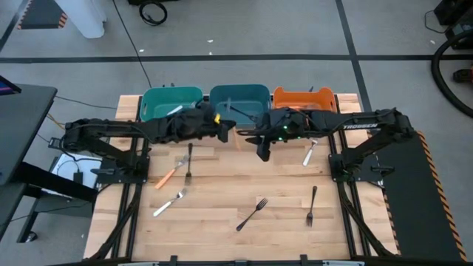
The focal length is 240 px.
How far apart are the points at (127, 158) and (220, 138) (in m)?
0.407
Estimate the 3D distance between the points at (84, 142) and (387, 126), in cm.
84.4
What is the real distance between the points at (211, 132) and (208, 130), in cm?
1.5
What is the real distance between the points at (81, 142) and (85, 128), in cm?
6.2
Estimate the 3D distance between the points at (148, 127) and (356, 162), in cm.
75.1
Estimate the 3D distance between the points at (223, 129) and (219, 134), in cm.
1.9
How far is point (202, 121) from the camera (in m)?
0.752
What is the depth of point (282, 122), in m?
0.637
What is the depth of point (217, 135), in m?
0.742
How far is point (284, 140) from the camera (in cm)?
74.2
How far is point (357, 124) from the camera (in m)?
0.645
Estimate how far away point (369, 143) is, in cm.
80.5
